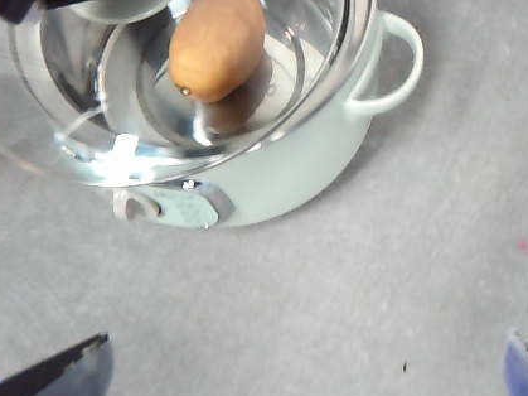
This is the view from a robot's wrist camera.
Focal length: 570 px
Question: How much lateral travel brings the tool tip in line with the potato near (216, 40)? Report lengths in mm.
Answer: 70 left

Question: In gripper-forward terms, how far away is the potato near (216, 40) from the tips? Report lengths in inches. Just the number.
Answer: 11.6

